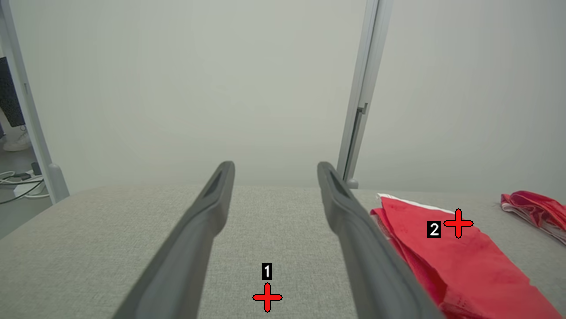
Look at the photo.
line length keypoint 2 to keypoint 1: 25 cm
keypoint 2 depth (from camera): 27 cm
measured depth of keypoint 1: 22 cm
